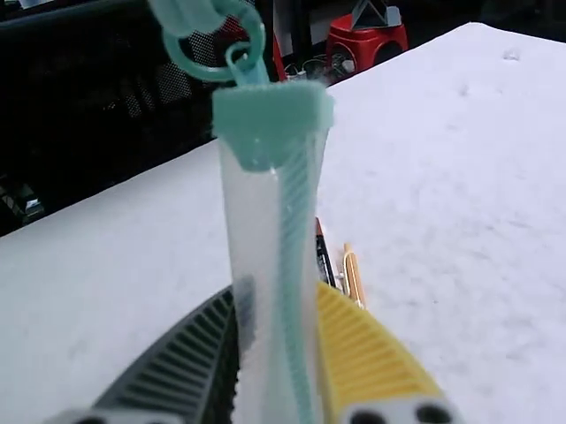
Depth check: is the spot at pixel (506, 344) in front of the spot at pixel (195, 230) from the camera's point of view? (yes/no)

Yes

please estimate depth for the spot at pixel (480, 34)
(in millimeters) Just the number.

684

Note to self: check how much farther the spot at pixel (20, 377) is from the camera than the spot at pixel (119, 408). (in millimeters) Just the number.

244

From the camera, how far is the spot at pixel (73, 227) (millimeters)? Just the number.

472

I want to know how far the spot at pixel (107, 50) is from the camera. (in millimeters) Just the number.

523

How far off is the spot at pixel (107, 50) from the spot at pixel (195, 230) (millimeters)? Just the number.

284

